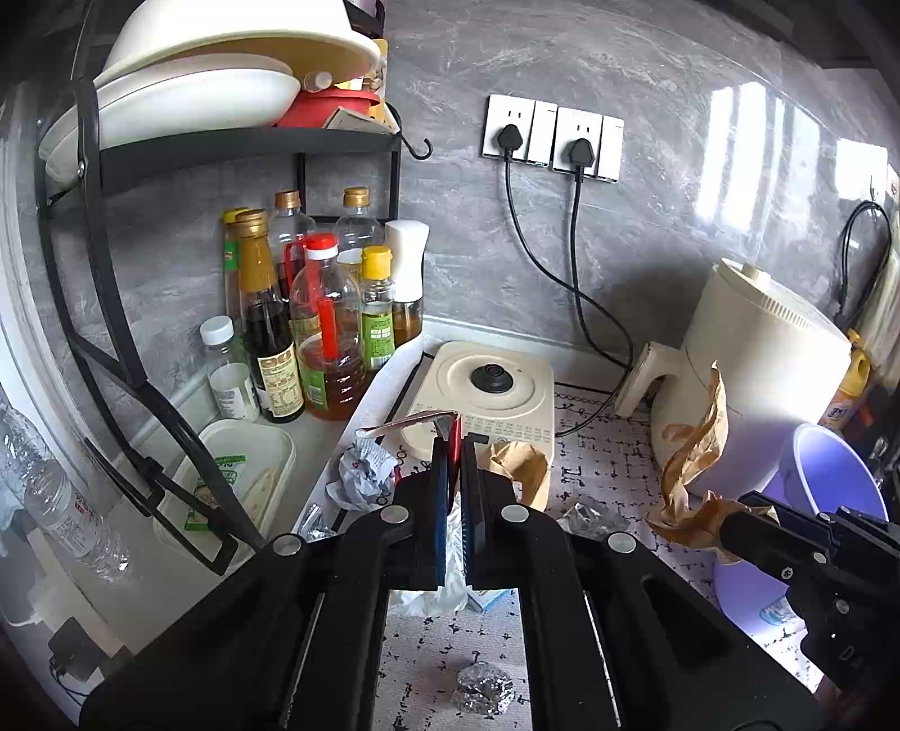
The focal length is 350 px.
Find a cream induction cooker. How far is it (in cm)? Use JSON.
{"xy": [452, 382], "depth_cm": 45.1}
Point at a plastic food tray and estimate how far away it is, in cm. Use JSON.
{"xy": [242, 478], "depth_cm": 29.2}
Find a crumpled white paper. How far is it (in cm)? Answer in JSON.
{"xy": [363, 470], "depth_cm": 30.0}
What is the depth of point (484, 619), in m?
0.229
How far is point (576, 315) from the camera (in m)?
0.485
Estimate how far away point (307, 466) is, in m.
0.347
